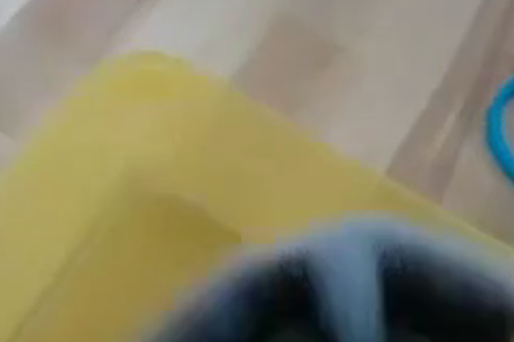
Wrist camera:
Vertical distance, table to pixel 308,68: 0 centimeters
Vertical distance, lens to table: 23 centimeters
